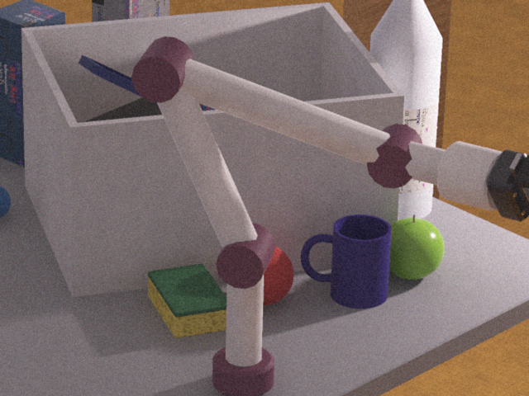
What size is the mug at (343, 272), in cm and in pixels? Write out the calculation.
Actual size ≈ 10.6 cm
Opposite edges: (342, 305), (347, 215)
Size in pixels = sqrt((347 - 342)^2 + (305 - 215)^2) = 90 px
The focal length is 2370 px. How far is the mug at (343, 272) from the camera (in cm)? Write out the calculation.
Distance = focal length * actual size / size in pixels = 2370 * 10.6 / 90 = 279.1 cm
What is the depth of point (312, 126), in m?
2.518
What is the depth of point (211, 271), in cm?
282.6
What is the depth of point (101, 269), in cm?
278.4
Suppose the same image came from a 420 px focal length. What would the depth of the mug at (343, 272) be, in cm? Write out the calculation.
Distance = focal length * actual size / size in pixels = 420 * 10.6 / 90 = 49.5 cm
